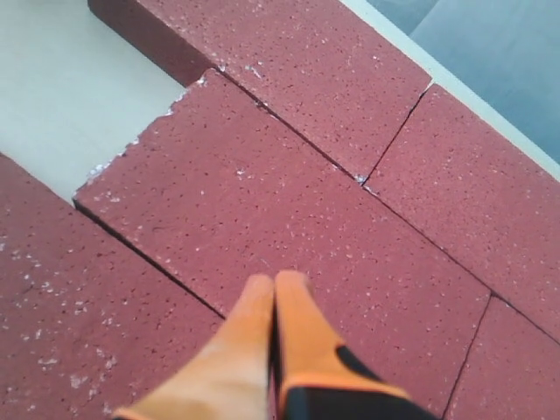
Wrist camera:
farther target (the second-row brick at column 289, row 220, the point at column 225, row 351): the second-row brick at column 289, row 220
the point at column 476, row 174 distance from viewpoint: 31 cm
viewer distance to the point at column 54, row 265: 21 cm
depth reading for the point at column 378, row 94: 31 cm
